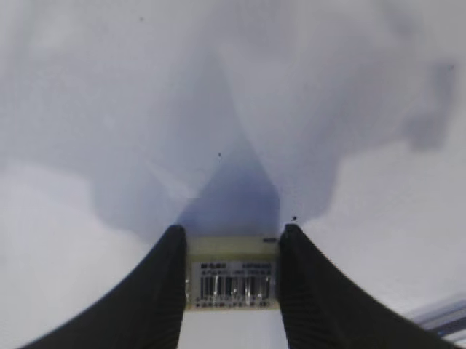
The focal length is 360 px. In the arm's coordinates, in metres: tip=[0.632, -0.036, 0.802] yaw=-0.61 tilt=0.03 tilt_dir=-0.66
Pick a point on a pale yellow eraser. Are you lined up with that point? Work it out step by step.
Pale yellow eraser: at (231, 281)
Spot straight below the gripper: (230, 235)
Error right in the image ≈ -0.001 m
Error up in the image ≈ -0.008 m
Image right, in the arm's axes = (cos(yaw), sin(yaw)) = (cos(-0.61), sin(-0.61)) = (0.820, -0.573)
Image up, in the arm's axes = (-sin(yaw), cos(yaw)) = (0.573, 0.820)
Move = error right × image right + error up × image up = -0.001 × (0.820, -0.573) + (-0.008) × (0.573, 0.820) = (-0.005, -0.006) m
New position = tip + move = (0.632, -0.036) + (-0.005, -0.006) = (0.627, -0.042) m
Length of the move = √((-0.005)² + (-0.006)²) = 0.008 m
Lined up (within 0.02 m)? 0.008 < 0.02, so yes
